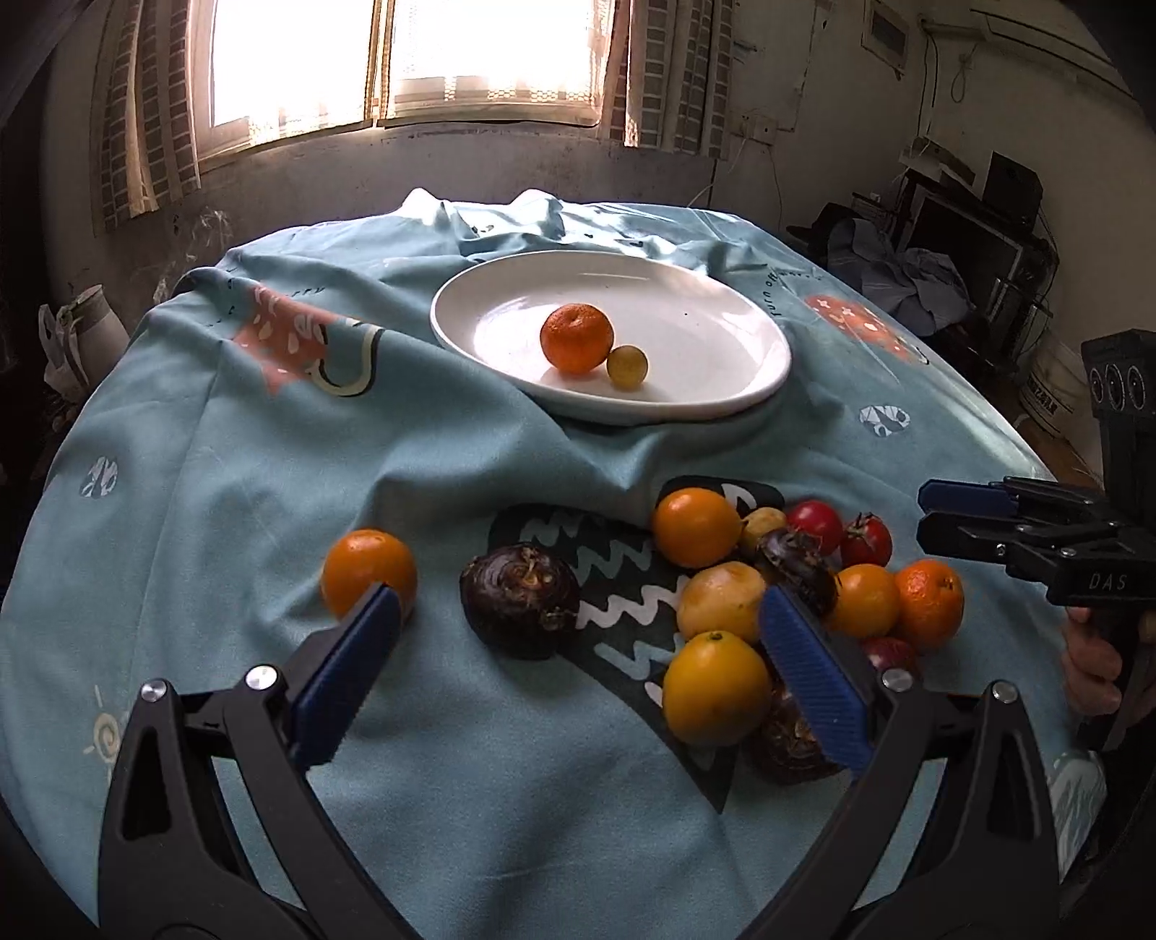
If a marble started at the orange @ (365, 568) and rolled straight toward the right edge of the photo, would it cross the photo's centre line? Yes
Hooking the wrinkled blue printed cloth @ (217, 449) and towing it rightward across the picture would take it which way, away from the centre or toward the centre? Toward the centre
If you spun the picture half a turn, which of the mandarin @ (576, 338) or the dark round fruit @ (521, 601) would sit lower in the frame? The mandarin
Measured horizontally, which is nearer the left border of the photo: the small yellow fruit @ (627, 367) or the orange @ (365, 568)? The orange
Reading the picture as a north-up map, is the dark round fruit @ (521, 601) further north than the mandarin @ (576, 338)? No
